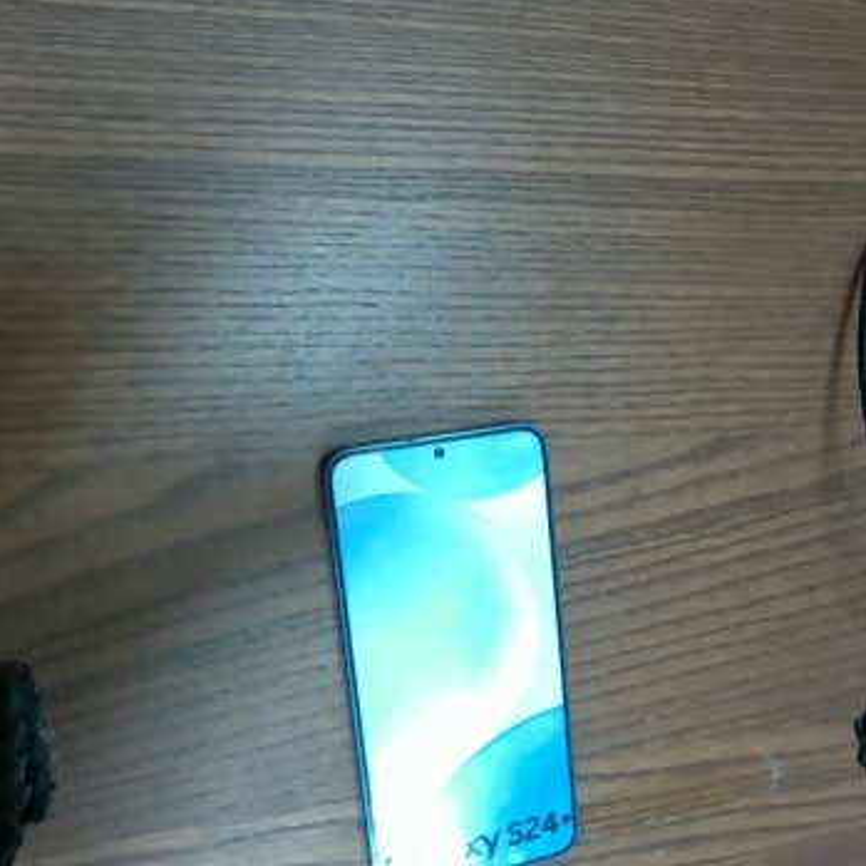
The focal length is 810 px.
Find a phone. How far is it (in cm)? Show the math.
Location: (440, 507)
Edge pixels: (345, 657), (560, 640)
Apparent size = √((560 − 345)² + (657 − 640)²) = 216 px
Real size ≈ 7.5 cm
Distance = focal length × real size / apparent size = 810 × 7.5 / 216 = 28.1 cm
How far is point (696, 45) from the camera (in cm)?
28.5
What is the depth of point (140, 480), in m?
0.24
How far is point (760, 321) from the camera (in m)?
0.30
